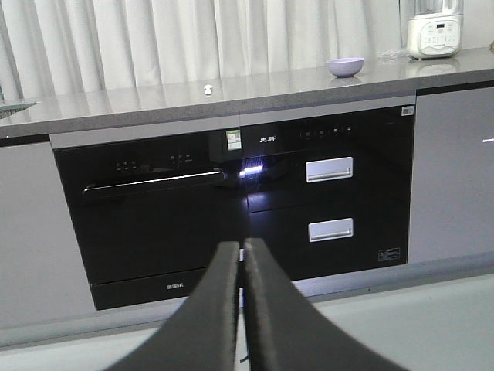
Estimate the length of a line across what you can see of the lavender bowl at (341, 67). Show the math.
True size ≈ 11.5 cm
Edge pixels: (328, 69), (362, 66)
Size in the image = √((362 - 328)² + (69 - 66)²) = 34 px
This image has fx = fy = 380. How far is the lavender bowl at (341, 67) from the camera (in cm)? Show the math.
Depth = focal length · true size / size in the image = 380 · 11.5 / 34 = 128.5 cm
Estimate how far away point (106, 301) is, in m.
1.39
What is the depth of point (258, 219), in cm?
135.4
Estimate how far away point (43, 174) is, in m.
1.20
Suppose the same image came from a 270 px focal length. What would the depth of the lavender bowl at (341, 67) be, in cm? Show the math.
Depth = focal length · true size / size in the image = 270 · 11.5 / 34 = 91.3 cm
